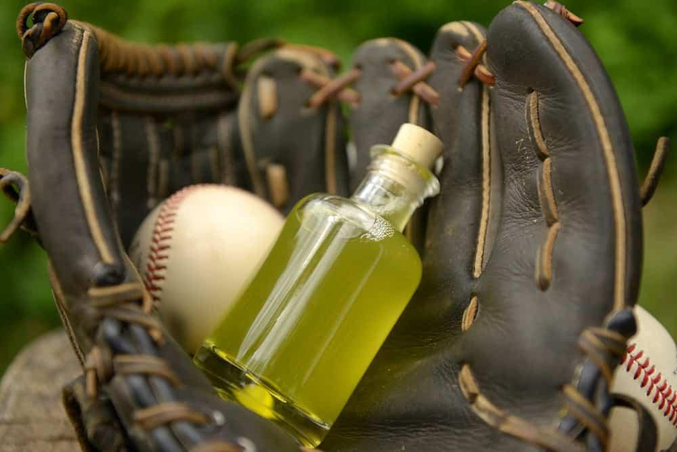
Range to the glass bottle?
44.1 centimetres
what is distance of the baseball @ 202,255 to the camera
48.5 centimetres
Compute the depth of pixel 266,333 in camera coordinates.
43.8 centimetres
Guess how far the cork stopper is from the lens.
45.9 centimetres
